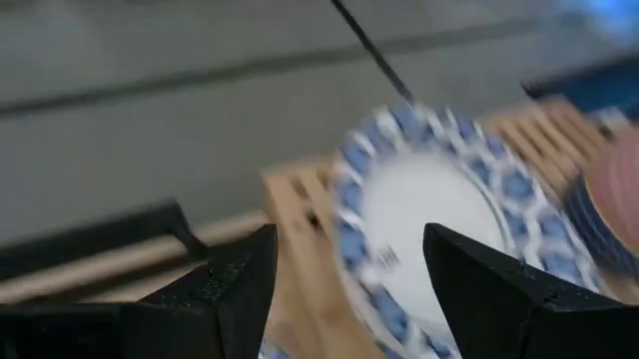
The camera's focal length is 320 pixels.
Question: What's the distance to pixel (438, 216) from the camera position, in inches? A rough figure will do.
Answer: 10

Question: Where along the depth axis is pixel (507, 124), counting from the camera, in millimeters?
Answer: 362

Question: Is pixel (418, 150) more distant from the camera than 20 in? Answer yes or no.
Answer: no

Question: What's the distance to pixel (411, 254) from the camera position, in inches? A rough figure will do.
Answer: 10

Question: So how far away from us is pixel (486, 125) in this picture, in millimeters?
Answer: 355

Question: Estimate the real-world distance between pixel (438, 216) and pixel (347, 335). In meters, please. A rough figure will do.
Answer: 0.12

